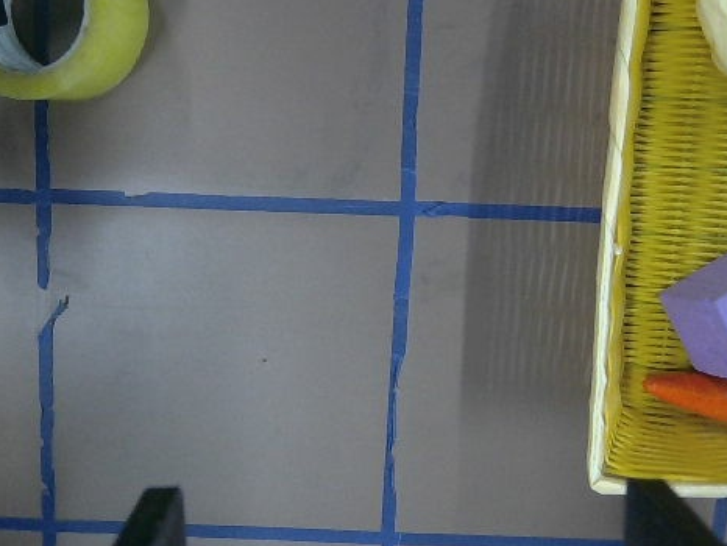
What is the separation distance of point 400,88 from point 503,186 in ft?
0.31

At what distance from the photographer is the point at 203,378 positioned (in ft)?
1.65

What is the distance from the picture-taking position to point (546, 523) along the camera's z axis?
52.6 centimetres

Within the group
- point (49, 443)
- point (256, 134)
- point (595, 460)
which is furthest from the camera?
point (49, 443)

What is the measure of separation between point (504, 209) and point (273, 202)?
154 millimetres

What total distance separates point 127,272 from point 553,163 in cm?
29.4

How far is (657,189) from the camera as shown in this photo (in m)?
0.48

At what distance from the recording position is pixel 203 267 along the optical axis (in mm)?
488

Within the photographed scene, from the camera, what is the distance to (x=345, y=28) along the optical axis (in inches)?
18.12

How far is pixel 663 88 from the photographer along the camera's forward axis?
465 mm

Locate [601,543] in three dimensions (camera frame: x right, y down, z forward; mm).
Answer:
(169, 193, 529)

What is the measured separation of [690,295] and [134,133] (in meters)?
0.37

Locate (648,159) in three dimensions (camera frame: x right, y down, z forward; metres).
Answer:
(0.185, -0.074, 0.473)

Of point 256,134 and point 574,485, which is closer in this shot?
point 256,134

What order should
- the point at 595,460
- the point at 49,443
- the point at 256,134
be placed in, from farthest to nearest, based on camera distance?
the point at 49,443, the point at 256,134, the point at 595,460

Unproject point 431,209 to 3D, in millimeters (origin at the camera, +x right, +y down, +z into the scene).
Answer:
(45, -42, 483)

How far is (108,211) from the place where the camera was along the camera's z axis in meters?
0.48

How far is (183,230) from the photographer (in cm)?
48.3

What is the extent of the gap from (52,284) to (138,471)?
0.14 metres

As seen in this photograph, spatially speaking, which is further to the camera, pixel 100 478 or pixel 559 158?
pixel 100 478

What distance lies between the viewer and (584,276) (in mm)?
494

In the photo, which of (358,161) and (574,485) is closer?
(358,161)

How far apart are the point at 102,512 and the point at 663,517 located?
0.47 meters
